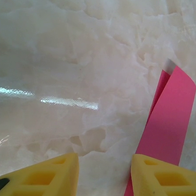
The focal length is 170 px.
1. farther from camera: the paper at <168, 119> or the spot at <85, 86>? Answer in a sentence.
Looking at the paper at <168, 119> and the spot at <85, 86>, the one further back is the paper at <168, 119>.
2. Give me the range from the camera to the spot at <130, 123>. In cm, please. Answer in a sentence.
Relative to the camera, the spot at <130, 123> sits at a depth of 19.8 cm.
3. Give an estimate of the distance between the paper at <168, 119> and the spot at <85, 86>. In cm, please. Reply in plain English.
Straight-line distance, the paper at <168, 119> to the spot at <85, 86>: 14.6 cm.
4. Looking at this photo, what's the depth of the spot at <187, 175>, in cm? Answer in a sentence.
In camera coordinates, the spot at <187, 175> has a depth of 6.5 cm.
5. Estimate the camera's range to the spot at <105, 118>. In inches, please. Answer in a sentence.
The distance from the camera to the spot at <105, 118> is 6.9 in.
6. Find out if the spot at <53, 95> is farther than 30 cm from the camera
No.
